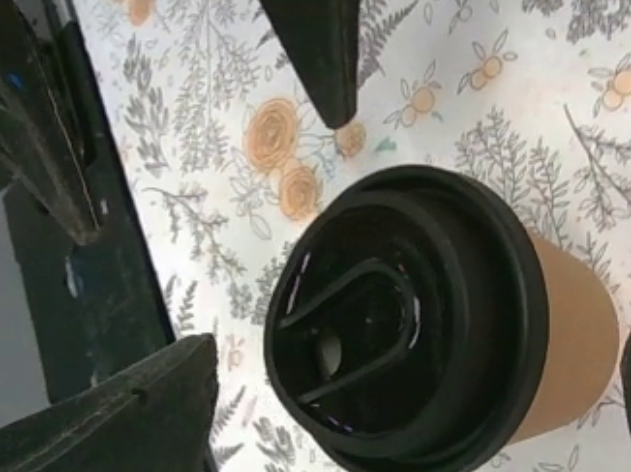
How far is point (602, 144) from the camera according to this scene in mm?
272

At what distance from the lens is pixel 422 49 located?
1.123 ft

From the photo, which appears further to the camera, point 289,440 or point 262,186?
point 262,186

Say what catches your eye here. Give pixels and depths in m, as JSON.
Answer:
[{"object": "cup", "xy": [426, 325], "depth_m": 0.188}]

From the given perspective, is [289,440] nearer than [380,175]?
No

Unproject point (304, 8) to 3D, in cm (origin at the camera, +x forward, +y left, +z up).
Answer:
(24.6, 0.3, 7.2)

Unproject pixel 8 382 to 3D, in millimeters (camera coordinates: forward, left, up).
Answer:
(565, 213, -103)

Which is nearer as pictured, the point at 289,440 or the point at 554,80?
the point at 554,80

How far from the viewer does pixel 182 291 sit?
17.19 inches

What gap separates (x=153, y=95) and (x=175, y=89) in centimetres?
2.2

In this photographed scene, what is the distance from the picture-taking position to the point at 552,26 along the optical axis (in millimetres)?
296

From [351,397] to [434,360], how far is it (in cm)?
2.9

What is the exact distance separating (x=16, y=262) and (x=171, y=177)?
186 mm

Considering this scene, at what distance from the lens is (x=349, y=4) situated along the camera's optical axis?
0.236 m

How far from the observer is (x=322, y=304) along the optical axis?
0.701 ft

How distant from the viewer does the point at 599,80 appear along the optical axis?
277mm

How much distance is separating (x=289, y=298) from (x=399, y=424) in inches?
2.05

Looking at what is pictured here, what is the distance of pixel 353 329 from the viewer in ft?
0.686
